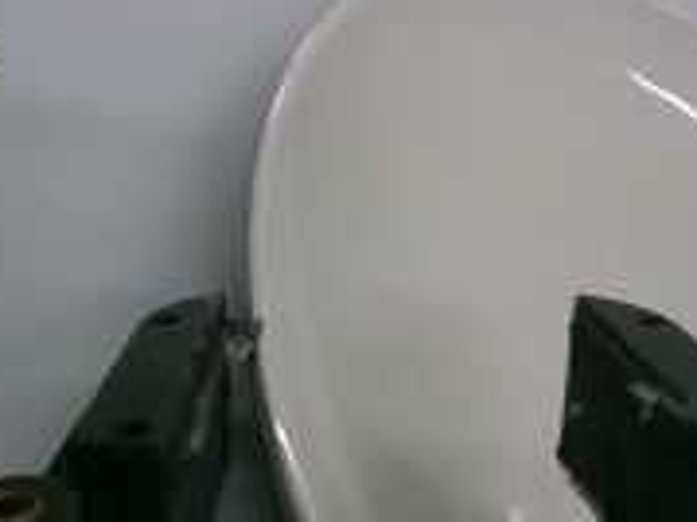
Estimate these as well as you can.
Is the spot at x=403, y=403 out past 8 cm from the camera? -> yes
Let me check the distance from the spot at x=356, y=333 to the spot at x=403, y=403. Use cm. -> 1.3
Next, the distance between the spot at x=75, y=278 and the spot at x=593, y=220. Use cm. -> 10.8
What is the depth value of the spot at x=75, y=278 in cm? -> 11.3
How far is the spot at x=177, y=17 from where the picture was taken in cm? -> 15.0
